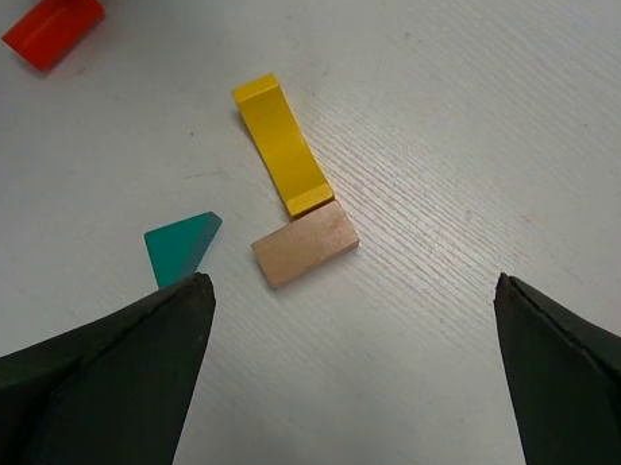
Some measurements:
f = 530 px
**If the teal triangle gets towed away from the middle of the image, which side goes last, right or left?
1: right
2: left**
1

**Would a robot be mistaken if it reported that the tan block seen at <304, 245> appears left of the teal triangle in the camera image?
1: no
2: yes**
2

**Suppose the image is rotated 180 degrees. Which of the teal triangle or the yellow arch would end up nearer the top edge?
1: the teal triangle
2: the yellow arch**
1

